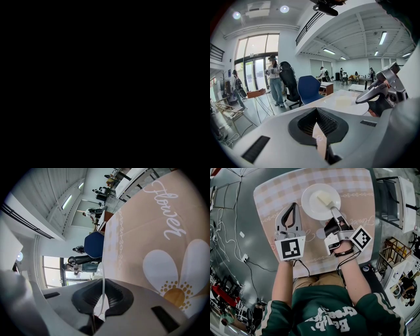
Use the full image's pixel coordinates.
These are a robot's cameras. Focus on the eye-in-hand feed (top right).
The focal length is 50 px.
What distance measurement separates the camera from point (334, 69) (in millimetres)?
5359

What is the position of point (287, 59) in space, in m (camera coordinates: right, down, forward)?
(-1.870, -1.597, 2.875)

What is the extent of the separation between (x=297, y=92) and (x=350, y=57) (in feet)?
19.52

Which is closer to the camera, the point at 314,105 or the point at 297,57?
the point at 314,105

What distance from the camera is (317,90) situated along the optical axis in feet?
3.05

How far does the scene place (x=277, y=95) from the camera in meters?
1.25

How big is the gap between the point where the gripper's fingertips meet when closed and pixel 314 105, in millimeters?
164

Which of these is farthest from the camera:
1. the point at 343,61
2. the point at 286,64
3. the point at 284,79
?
the point at 343,61

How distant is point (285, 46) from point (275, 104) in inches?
142.93

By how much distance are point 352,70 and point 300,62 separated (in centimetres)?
509.4

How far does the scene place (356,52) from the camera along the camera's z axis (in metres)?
3.05

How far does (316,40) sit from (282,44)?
250.4cm

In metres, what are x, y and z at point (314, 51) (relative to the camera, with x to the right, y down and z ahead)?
(-0.102, -2.454, 3.447)

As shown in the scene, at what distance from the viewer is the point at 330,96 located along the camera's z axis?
35.3 cm

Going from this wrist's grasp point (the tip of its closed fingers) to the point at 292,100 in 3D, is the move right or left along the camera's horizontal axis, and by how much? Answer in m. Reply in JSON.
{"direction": "left", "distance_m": 0.484}

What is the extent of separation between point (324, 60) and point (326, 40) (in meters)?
2.66

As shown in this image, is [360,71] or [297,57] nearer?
[297,57]

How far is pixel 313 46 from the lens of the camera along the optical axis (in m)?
2.66

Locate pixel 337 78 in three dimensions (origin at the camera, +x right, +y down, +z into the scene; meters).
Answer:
(2.493, -0.574, 5.321)

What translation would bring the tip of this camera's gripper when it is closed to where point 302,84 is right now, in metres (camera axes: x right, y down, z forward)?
(-0.216, -0.039, 0.701)

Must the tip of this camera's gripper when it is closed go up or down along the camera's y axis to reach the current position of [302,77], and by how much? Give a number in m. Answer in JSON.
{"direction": "up", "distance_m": 0.160}

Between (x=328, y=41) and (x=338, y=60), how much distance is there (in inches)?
140.41

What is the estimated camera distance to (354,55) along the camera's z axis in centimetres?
372.4

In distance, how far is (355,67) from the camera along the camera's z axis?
4.14 m

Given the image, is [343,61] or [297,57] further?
[343,61]

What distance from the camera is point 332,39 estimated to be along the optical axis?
1.93 metres

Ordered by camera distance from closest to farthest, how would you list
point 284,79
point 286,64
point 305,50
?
point 286,64
point 284,79
point 305,50
